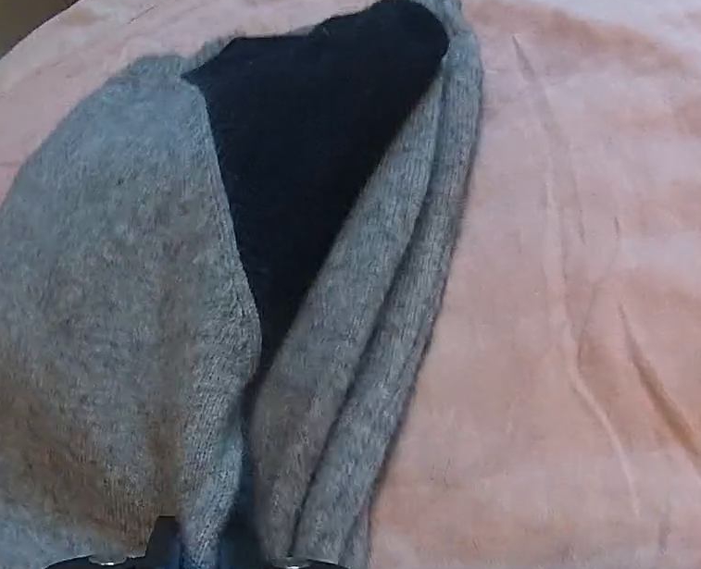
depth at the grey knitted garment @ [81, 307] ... 18.0cm.
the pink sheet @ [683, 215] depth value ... 16.6cm.
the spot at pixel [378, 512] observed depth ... 13.9cm.
